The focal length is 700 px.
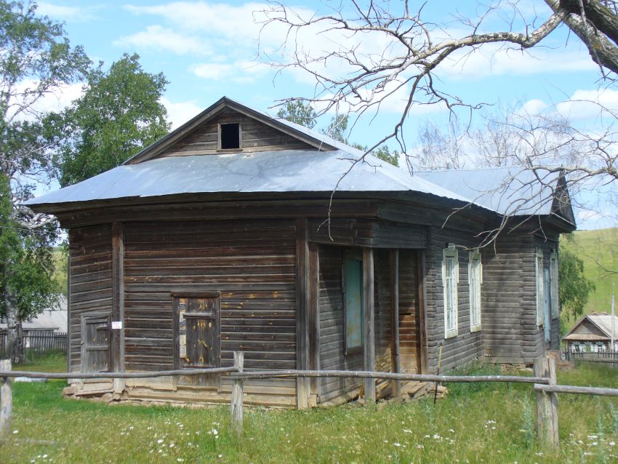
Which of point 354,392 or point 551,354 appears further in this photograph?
point 354,392

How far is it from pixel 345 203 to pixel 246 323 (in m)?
2.66

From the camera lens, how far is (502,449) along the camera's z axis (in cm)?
701

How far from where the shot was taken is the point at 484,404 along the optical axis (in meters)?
9.14

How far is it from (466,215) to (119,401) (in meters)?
8.59

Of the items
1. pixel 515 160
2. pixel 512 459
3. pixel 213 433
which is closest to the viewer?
pixel 512 459

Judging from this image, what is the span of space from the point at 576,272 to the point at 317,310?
3019cm

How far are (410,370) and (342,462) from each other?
312 inches

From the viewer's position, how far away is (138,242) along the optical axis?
41.8 ft

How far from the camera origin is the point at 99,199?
1241 centimetres

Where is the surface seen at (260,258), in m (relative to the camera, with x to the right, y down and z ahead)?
(-0.82, 0.45, 11.91)

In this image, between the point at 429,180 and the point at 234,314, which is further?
the point at 429,180

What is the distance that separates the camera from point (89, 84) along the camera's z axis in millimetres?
27516

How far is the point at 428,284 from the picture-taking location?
1439 centimetres

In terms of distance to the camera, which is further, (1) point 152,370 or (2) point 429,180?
(2) point 429,180

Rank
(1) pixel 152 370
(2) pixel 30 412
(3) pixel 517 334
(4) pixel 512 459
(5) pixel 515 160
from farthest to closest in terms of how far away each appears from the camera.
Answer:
(5) pixel 515 160
(3) pixel 517 334
(1) pixel 152 370
(2) pixel 30 412
(4) pixel 512 459

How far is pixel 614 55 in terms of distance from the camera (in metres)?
8.50

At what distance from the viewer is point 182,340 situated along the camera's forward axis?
12391 mm

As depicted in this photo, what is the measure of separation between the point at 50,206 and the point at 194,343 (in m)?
3.83

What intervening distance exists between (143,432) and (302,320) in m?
4.02

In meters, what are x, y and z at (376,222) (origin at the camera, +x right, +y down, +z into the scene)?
(1.13, -0.16, 11.62)

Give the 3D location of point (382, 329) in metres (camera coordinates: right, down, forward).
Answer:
(1.55, 2.03, 14.66)

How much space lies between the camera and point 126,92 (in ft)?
89.9
